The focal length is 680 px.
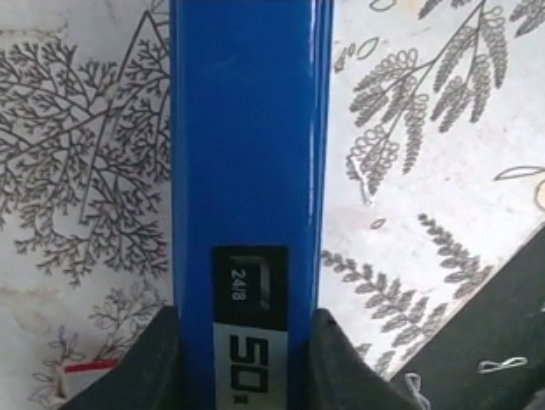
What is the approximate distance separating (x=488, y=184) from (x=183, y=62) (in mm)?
85

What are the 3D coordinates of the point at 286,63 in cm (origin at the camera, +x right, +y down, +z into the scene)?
(0.2, -2.1, 10.3)

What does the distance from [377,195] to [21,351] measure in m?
0.091

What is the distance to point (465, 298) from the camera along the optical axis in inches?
6.28

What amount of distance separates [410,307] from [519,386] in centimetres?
4.0

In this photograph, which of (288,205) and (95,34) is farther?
(95,34)

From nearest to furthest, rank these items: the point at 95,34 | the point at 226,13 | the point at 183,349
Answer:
the point at 226,13
the point at 183,349
the point at 95,34

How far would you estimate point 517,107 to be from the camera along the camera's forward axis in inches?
6.14

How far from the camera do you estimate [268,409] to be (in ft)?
0.409

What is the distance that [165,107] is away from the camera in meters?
0.154

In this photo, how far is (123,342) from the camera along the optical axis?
159 mm

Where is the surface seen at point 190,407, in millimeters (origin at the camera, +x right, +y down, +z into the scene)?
(-15, 38, 124)

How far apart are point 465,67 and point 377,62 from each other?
20 millimetres

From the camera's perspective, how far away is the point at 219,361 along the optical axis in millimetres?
121

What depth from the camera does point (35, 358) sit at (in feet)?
0.522

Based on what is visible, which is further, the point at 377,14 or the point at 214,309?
the point at 377,14

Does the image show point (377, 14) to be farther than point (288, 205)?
Yes

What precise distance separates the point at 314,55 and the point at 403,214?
64 millimetres

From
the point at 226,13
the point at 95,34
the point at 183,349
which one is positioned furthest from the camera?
the point at 95,34

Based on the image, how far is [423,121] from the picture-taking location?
0.511 ft

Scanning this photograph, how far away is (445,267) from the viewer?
159mm

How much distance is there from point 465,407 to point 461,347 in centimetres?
1.6

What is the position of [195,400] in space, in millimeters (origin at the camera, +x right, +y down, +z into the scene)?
(-14, 36, 124)
